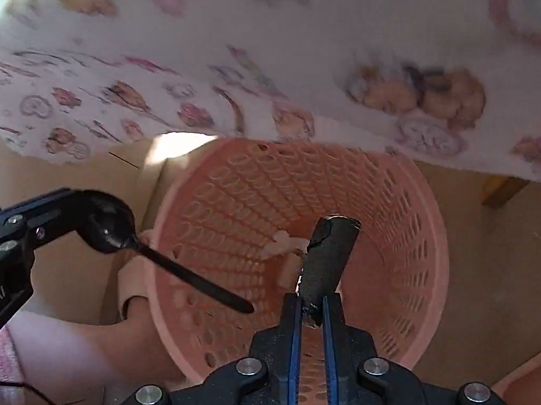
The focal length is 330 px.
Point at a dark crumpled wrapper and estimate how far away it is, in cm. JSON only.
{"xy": [330, 256], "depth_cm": 13.2}
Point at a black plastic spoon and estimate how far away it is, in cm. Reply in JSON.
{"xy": [115, 227], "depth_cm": 14.4}
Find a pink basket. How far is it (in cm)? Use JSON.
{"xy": [423, 232], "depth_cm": 23.3}
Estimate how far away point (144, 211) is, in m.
0.52
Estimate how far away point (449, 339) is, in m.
0.38
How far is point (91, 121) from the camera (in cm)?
22.6
